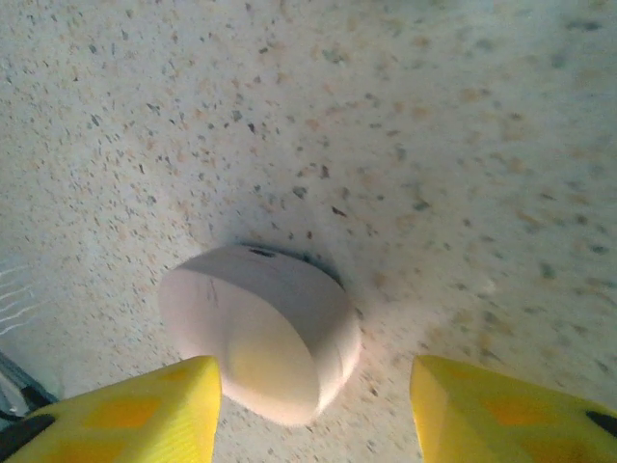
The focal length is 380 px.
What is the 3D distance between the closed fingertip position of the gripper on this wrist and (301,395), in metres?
0.006

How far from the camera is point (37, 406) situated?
1.410 ft

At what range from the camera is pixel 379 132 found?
78 mm

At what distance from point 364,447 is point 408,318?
55 mm

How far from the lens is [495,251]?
0.073 m

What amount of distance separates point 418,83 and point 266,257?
0.056 metres

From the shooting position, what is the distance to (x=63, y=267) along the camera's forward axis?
22.7 cm

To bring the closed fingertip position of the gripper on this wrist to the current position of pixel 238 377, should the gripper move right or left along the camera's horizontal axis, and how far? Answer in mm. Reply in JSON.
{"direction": "left", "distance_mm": 20}

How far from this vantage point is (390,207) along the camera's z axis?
83 millimetres

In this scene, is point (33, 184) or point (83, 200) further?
point (33, 184)

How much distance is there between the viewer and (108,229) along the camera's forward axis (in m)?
0.170

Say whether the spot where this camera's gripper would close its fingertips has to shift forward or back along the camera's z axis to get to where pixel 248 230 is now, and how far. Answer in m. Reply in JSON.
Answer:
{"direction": "forward", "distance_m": 0.021}

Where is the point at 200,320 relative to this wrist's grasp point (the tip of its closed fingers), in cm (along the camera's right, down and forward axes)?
(-3.1, -1.1, 0.9)

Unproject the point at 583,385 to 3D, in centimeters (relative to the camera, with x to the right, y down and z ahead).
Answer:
(5.3, 2.9, 7.2)

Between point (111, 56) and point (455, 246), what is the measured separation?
12.2 centimetres

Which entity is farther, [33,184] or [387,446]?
[33,184]

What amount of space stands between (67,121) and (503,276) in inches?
6.76

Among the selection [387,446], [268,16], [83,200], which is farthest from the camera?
[83,200]

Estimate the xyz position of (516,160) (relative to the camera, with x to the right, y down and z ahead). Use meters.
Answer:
(0.036, -0.013, 0.065)

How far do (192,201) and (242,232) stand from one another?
2.3cm

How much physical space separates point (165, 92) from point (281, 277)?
68 millimetres

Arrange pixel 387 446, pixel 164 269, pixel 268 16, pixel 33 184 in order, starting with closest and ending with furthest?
pixel 268 16
pixel 387 446
pixel 164 269
pixel 33 184

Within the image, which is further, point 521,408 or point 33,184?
point 33,184

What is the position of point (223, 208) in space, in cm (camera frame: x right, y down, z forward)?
(-2.7, -0.8, 11.7)

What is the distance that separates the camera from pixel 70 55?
0.448ft

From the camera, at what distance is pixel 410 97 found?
0.072 m

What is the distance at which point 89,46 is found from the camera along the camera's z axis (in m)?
0.128
